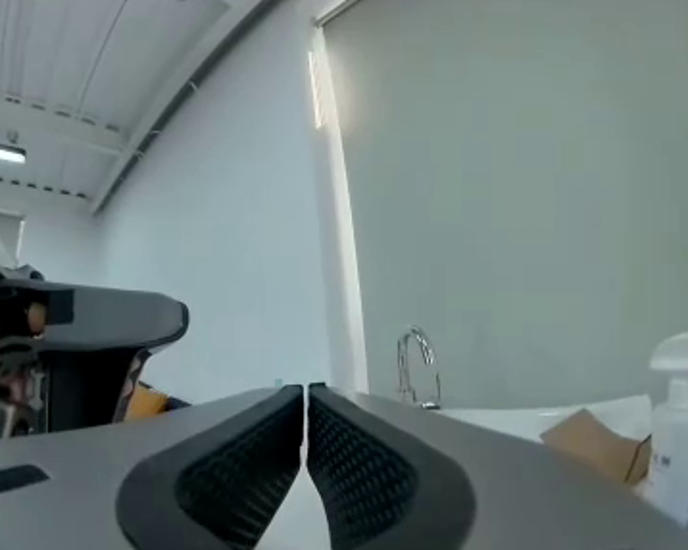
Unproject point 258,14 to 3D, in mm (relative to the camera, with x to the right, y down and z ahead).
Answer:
(-476, -1559, 1269)

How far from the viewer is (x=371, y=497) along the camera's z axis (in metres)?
0.073

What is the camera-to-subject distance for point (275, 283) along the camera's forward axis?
1036 mm

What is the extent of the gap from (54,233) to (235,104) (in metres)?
3.490

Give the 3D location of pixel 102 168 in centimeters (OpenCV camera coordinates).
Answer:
(-284.2, -122.3, 255.3)

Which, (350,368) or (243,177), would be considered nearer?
(350,368)

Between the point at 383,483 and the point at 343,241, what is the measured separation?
97.9cm

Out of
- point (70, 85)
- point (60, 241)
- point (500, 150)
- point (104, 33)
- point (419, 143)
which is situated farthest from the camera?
point (60, 241)

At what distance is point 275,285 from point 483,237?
2.340 feet

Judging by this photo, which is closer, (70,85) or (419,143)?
(419,143)

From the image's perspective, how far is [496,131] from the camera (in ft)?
2.580

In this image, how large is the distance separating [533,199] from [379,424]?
0.877 m

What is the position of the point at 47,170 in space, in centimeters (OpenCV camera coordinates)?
(-353.7, -118.6, 223.7)

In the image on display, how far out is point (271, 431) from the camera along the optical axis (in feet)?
0.284

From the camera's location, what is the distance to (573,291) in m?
0.676

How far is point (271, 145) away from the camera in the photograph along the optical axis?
3.647 feet

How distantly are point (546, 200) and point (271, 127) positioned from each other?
41.96 inches

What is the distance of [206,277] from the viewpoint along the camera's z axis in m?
1.312

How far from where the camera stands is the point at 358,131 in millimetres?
1071

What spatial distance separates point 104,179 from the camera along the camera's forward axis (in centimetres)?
275.3

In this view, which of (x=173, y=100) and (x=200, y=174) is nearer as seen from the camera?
(x=200, y=174)

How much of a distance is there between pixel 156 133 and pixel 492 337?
2.785 meters

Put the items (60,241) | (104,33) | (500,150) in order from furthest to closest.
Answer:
(60,241) → (104,33) → (500,150)
